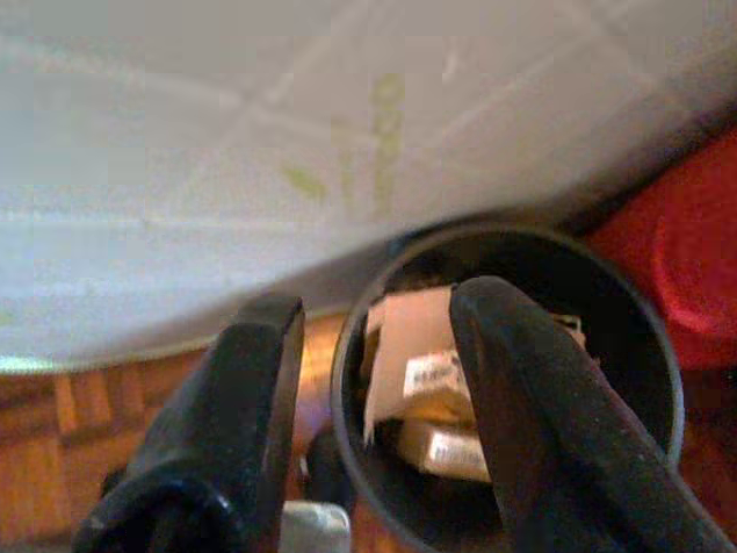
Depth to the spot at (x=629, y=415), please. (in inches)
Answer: Somewhere near 2.4 in.
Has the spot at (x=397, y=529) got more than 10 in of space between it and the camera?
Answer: Yes
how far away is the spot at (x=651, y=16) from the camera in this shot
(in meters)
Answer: Its depth is about 0.192 m.
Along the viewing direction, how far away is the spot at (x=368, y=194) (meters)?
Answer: Roughly 0.291 m.
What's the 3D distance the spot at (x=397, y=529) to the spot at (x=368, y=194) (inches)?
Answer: Somewhere around 10.2 in.
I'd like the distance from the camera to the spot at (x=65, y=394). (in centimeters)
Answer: About 68.9 cm.
